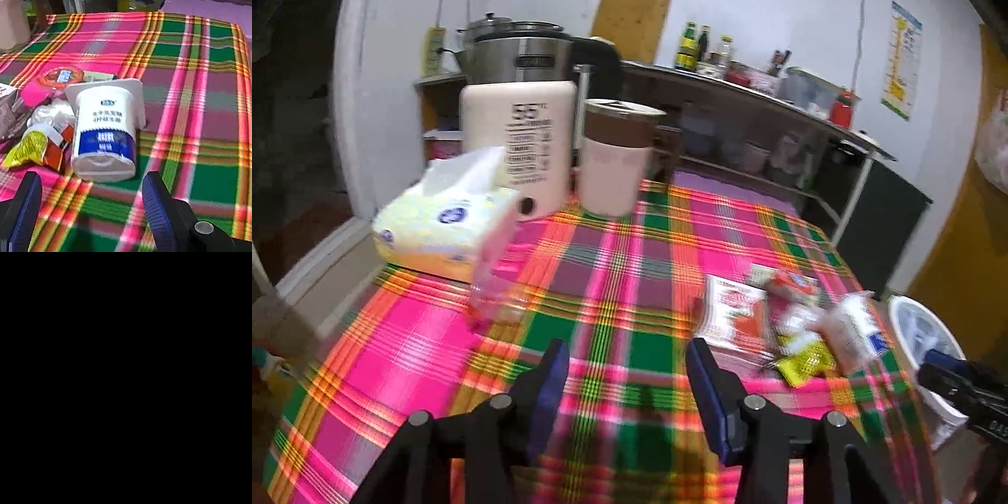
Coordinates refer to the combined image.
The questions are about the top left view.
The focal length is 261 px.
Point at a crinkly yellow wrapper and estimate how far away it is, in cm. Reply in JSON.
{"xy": [26, 149], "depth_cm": 21.2}
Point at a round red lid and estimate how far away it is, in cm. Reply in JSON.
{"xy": [60, 77], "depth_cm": 25.1}
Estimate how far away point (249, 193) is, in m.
0.162
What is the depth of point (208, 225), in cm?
7.5
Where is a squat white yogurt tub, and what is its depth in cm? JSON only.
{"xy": [105, 126], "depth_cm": 17.9}
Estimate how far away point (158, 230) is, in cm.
8.8
